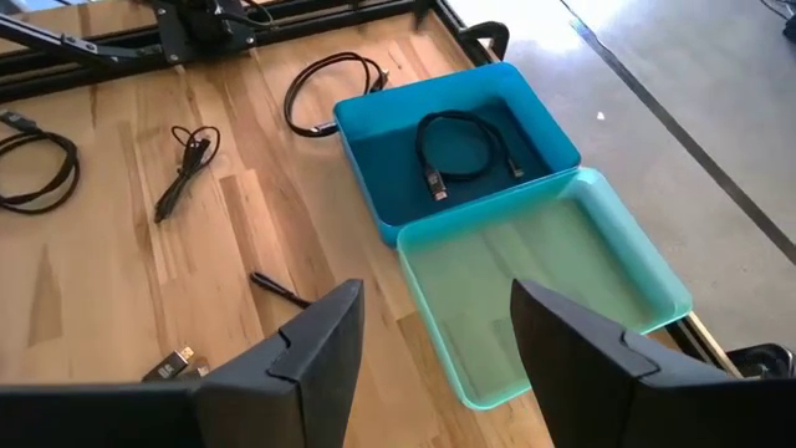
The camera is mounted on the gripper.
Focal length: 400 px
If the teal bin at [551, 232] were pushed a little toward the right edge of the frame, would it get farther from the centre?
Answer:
Yes
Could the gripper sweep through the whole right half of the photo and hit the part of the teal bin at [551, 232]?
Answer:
Yes
